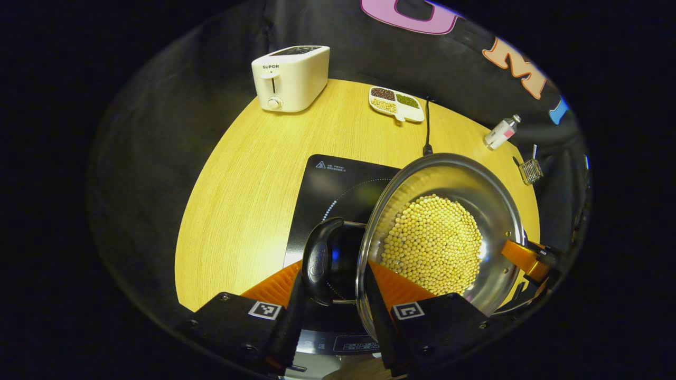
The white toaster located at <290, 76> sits 0.237 m from the camera.
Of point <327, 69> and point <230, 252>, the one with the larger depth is point <327, 69>.
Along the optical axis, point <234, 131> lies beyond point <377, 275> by 0.195 m.
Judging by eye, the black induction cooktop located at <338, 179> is 0.226 m from the camera.
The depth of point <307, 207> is 0.208 m.
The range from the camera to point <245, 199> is 0.248 m.
